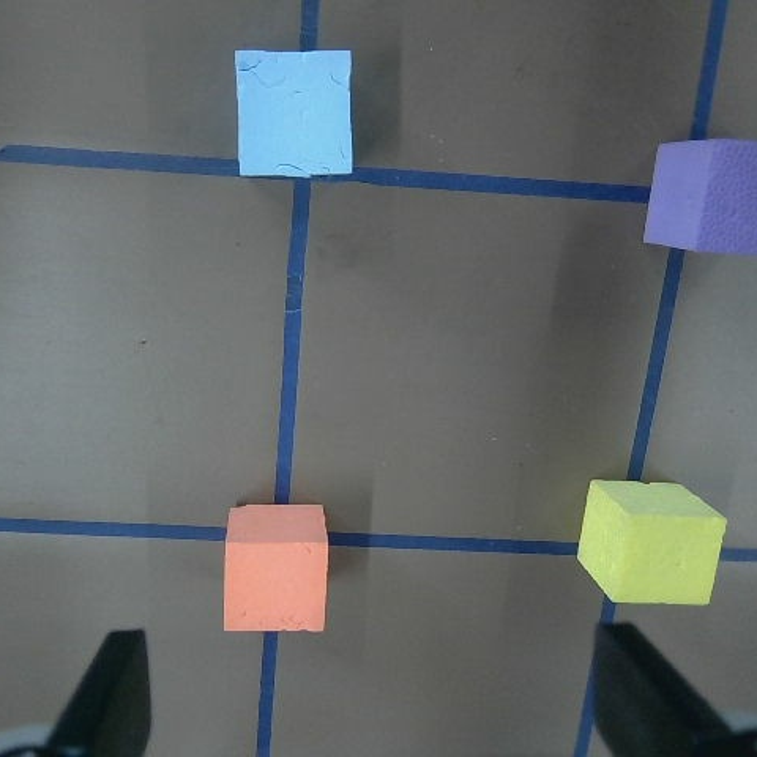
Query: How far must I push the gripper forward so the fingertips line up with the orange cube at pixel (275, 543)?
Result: 26.4 centimeters.
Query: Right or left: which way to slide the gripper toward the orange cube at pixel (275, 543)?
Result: Left.
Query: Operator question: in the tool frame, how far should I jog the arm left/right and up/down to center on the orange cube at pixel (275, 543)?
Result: Left by 3.5 centimeters, down by 6.9 centimeters.
